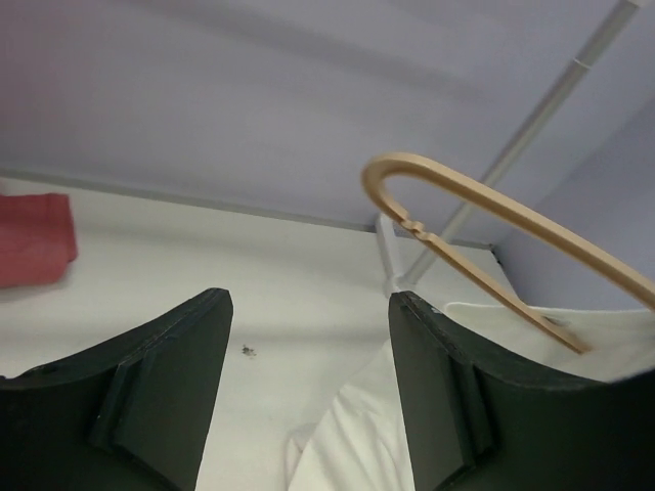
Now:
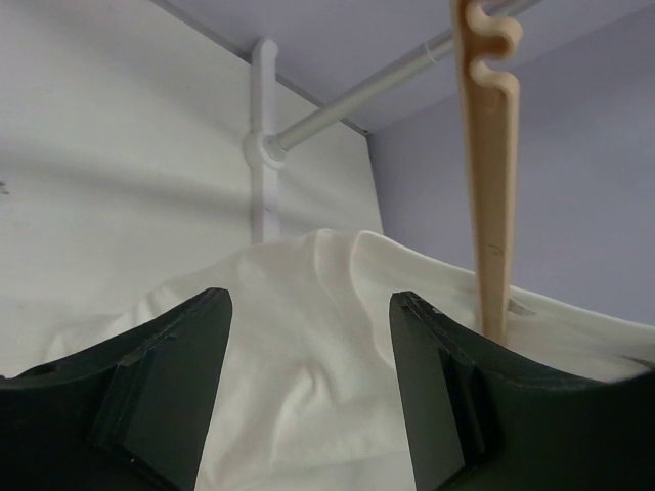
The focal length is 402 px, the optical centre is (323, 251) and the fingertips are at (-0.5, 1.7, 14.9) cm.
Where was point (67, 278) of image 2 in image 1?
[290, 401]
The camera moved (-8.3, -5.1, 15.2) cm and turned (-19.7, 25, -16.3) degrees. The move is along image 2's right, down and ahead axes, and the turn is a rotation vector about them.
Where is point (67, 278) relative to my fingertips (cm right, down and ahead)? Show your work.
In image 1: (290, 401)
Lens distortion: small
Corrected for the turn = (290, 401) rotated by (19.7, -25, 16.3) degrees = (76, 224)
Shift in y = 224 - 278 = -54 px
Pixels from centre = 224 - 251 = -27 px
Depth = (focal length * move down - pixels from centre * move ahead) / shift = (402 * (-5.1) - (-27) * 15.2) / (-54) = (-2050.2 - (-410.4)) / (-54) = -1639.8 / (-54) = 30.4 cm
Right of the camera ≈ -19.7 cm
Down from the camera ≈ 2.1 cm
From the fingertips = (right, down, depth) - fingertips = (-19.7, 2.1, 30.4) - (-0.5, 1.7, 14.9) = (-19.2, 0.4, 15.5) cm
If I closed now, would that point be between the fingertips? no
